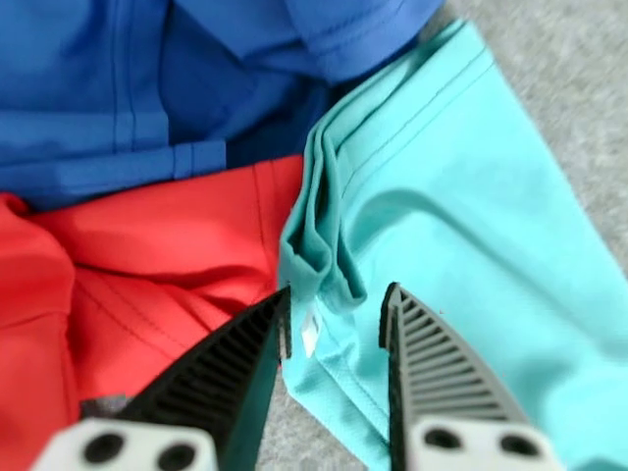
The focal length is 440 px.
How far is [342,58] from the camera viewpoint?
15.3 cm

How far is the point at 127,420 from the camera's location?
7.9 cm

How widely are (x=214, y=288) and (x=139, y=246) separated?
0.092ft

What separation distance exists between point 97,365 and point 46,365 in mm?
24

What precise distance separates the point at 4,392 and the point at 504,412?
0.12 meters

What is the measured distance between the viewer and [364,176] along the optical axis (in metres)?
0.16

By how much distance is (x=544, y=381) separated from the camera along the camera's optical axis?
7.00 inches

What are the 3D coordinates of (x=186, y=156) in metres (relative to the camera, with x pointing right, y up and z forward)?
(-0.041, 0.025, 0.141)

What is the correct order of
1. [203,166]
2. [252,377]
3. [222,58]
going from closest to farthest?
[252,377], [203,166], [222,58]

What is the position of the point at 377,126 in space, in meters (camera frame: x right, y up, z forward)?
(0.023, 0.040, 0.162)

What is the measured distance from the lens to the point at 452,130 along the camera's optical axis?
171 mm

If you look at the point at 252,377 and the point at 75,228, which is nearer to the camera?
the point at 252,377

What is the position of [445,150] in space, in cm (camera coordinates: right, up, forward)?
(5.1, 3.3, 17.2)

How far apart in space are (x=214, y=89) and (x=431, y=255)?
0.345 feet

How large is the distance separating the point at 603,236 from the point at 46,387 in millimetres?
214

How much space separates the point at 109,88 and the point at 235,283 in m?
0.08

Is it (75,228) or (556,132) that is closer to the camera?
(75,228)

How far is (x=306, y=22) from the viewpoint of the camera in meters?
0.15

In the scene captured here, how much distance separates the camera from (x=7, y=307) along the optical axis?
124 mm

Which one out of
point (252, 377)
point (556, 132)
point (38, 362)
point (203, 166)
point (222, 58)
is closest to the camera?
point (252, 377)

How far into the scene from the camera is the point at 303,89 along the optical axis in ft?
0.55

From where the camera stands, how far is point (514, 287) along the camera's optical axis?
181 mm
